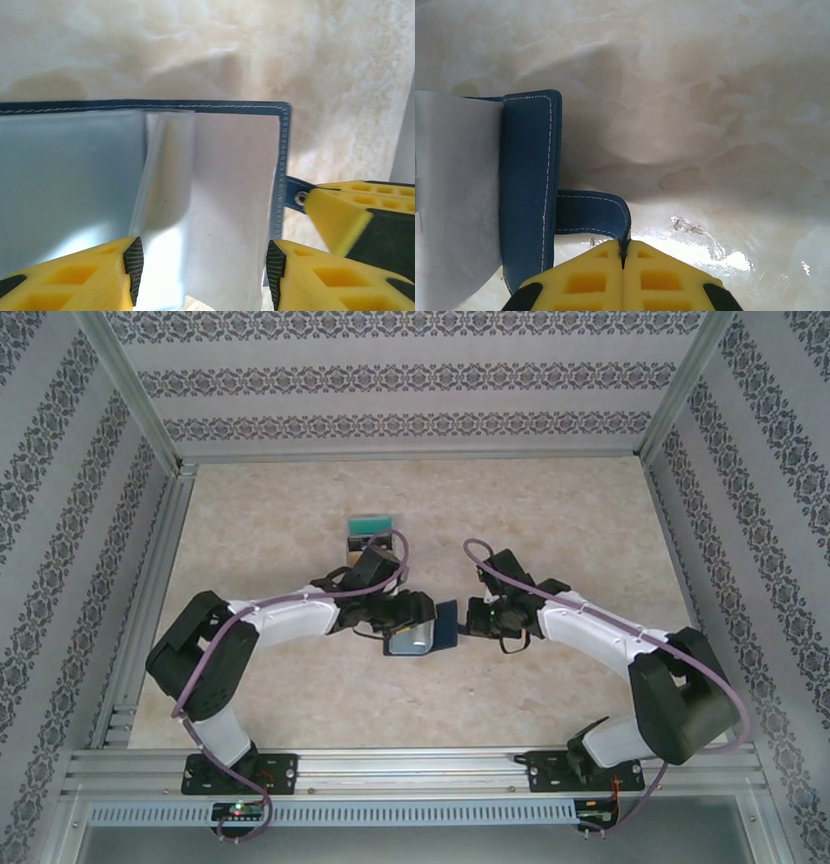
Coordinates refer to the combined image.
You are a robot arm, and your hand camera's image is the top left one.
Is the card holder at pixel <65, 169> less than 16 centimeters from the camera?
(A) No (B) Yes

(B)

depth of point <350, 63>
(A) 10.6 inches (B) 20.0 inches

(A)

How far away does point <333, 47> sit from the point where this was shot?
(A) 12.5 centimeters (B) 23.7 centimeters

(B)

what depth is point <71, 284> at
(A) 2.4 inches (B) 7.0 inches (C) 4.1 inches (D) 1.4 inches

(A)

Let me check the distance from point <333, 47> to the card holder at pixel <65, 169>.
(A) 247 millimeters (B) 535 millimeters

(A)

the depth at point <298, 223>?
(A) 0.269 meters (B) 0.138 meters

(A)

